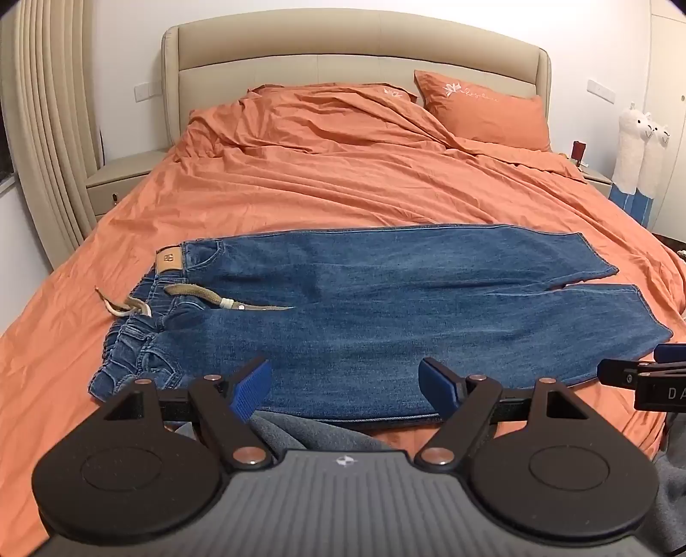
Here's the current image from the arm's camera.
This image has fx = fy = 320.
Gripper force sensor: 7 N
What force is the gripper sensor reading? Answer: The gripper force sensor reads 7 N.
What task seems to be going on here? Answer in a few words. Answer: Folding a pair of jeans
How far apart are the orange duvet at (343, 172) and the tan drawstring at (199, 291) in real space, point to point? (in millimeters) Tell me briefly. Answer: Around 562 millimeters, point to point.
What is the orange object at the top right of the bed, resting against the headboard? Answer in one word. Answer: Pillow
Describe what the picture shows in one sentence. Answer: A pair of blue jeans lies flat on a bed with orange bedding and a beige headboard, with a black gripper with blue pads in the foreground.
